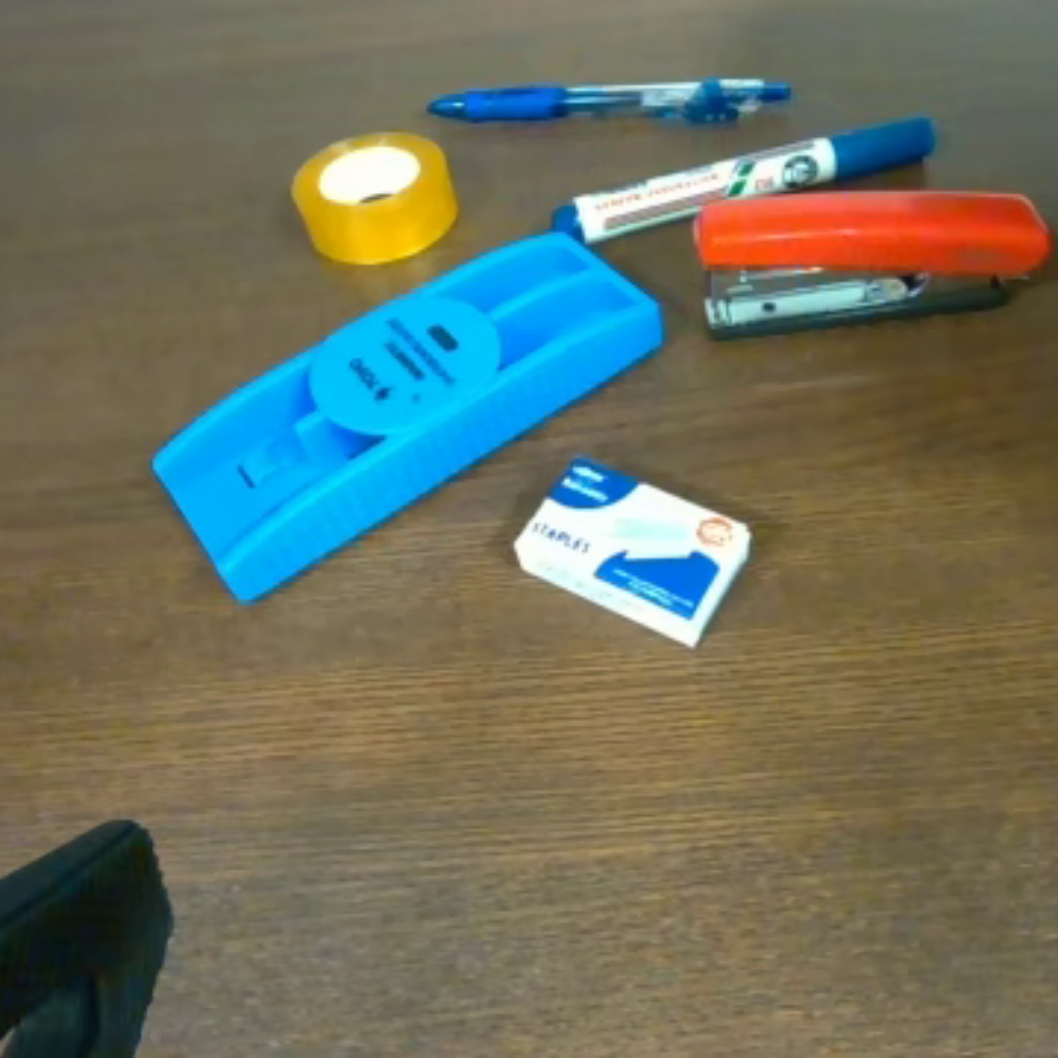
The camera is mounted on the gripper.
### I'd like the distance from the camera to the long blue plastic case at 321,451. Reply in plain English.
Estimated at 25.8 centimeters.

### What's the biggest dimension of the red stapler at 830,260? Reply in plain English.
Roughly 9.9 centimeters at its longest.

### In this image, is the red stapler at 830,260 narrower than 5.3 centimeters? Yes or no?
Yes

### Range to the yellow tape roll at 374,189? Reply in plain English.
Around 33.6 centimeters.

